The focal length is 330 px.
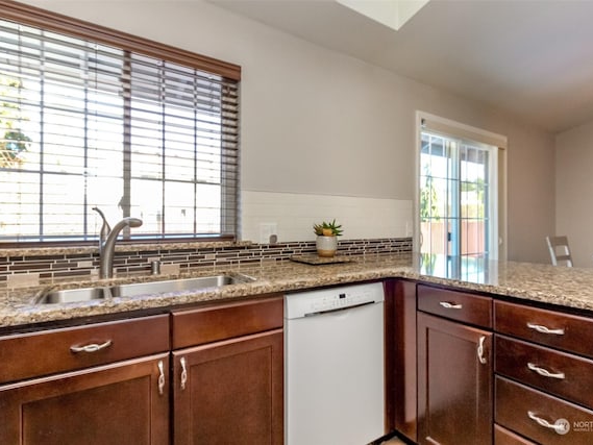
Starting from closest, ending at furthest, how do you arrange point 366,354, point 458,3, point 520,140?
point 366,354 → point 458,3 → point 520,140

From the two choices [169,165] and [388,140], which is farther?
[388,140]

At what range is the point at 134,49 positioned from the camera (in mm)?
1610

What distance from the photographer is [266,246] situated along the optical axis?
199cm

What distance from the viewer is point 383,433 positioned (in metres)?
1.60

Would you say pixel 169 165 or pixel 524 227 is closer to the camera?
pixel 169 165

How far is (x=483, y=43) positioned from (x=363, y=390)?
244 cm

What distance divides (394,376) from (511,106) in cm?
323

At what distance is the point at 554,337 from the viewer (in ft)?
3.54

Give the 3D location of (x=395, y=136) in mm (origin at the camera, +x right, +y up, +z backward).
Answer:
(806, 705, -2664)

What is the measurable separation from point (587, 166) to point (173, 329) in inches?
207

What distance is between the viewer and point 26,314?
0.90m

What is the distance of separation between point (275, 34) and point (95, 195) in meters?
1.43

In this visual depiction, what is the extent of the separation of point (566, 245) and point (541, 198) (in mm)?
1341

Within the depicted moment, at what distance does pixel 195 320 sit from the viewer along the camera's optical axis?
116cm

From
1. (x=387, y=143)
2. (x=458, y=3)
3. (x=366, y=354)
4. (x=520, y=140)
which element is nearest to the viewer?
(x=366, y=354)

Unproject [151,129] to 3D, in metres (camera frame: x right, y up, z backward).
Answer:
(-0.74, 0.48, -1.69)

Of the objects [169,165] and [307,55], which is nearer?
[169,165]

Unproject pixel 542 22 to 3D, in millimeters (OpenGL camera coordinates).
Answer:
(1641, 1335, -2178)

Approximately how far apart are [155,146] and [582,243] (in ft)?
17.0

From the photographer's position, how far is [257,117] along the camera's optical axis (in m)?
1.97

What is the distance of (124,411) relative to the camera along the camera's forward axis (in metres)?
1.05

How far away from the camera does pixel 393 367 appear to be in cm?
164
